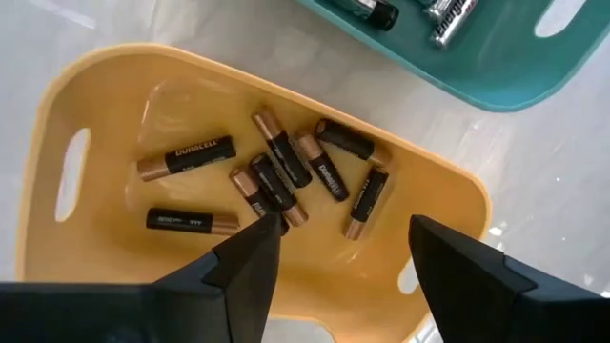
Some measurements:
<question>Would sliding the AA battery seen at x=214, y=151 leftward in the image start closing the horizontal gap to the silvery battery seen at x=448, y=32?
A) no
B) yes</question>
<answer>A</answer>
<question>Which way should I push the silvery battery seen at x=448, y=32 to get it closer to the AA battery seen at x=214, y=151: right or left, from the camera's view?
A) right
B) left</question>
<answer>B</answer>
<question>Suppose the photo fades out column by column, beginning on the right. Is the yellow tray seen at x=197, y=96 gone before the middle of the picture?
A) no
B) yes</question>
<answer>A</answer>
